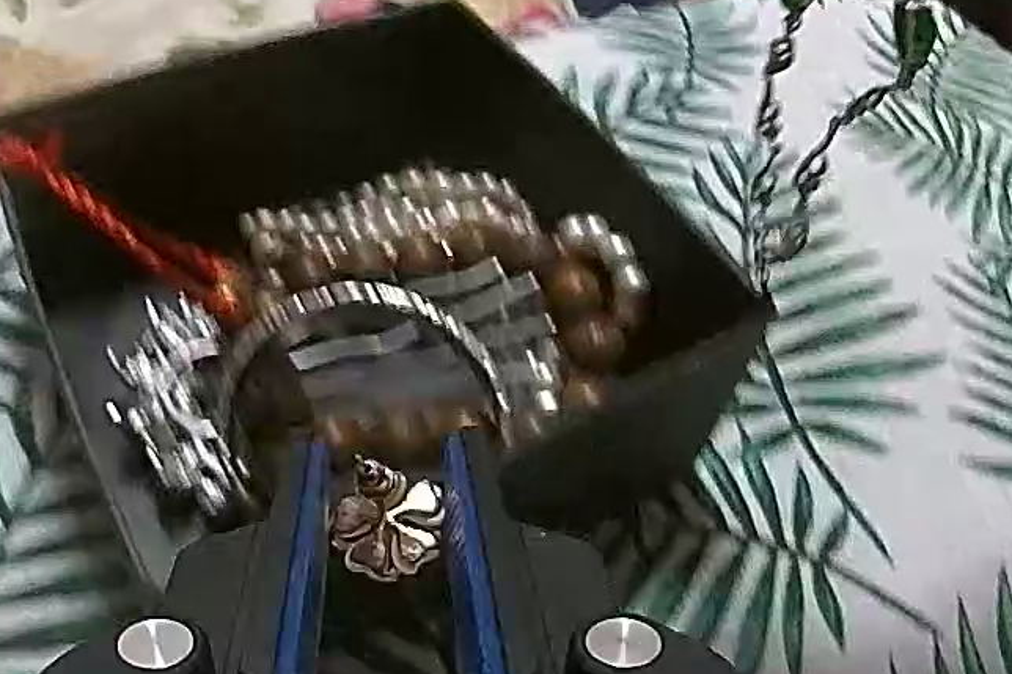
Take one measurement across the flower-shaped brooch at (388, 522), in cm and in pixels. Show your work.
Physical span ≈ 1.5 cm
Edge pixels: (369, 578), (405, 474)
Span in pixels = √((405 - 369)² + (578 - 474)²) = 110 px
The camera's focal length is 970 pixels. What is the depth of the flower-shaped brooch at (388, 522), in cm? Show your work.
Distance from the camera = focal length · physical span / span in pixels = 970 · 1.5 / 110 = 13.2 cm
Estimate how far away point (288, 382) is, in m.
0.20
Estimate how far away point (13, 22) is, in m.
0.88
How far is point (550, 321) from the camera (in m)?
0.21
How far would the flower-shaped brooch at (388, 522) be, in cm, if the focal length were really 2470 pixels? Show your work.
Distance from the camera = focal length · physical span / span in pixels = 2470 · 1.5 / 110 = 33.7 cm
